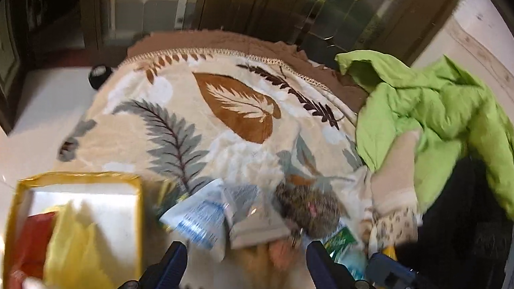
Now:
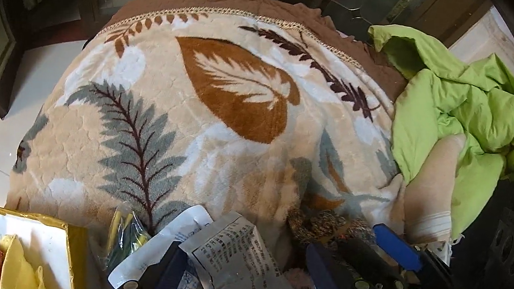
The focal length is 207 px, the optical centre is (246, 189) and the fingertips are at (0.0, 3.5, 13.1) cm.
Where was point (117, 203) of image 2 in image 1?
[162, 178]
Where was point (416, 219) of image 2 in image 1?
[383, 197]
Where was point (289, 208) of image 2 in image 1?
[278, 181]
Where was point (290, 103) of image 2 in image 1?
[274, 117]
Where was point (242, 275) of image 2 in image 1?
[252, 213]
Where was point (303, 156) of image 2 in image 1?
[285, 149]
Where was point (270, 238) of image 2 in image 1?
[267, 199]
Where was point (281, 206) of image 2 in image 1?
[273, 180]
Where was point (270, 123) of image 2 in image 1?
[262, 130]
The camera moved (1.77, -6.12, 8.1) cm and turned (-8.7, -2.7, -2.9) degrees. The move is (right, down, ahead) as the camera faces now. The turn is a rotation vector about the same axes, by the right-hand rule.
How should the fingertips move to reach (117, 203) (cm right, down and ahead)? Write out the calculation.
Same point in image 1: (162, 178)
Lens distortion: large, but it has little effect on this depth
Corrected for the turn = (162, 178) rotated by (8.7, 2.7, 2.9) degrees = (173, 142)
Disparity in y = 142 - 203 = -61 px
Pixels from centre = 142 - 189 = -47 px
Depth = (focal length * move down - pixels from centre * move ahead) / disparity = (207 * (-6.12) - (-47) * 8.1) / (-61) = (-1266.84 - (-380.7)) / (-61) = -886.14 / (-61) = 14.5 cm
Right of the camera ≈ -10.5 cm
Down from the camera ≈ 1.1 cm
Offset = (right, down, depth) - fingertips = (-10.5, 1.1, 14.5) - (0.0, 3.5, 13.1) = (-10.5, -2.4, 1.4) cm
Would the fingertips close on that exact spot? no
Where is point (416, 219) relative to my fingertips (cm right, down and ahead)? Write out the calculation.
Same point in image 1: (383, 197)
Lens distortion: too large to triangulate
Depth by eye ≈ 21.1 cm
Right of the camera ≈ 23.4 cm
Down from the camera ≈ 4.1 cm
Offset = (right, down, depth) - fingertips = (23.4, 4.1, 21.1) - (0.0, 3.5, 13.1) = (23.4, 0.6, 8.0) cm
Would the fingertips close on that exact spot? no
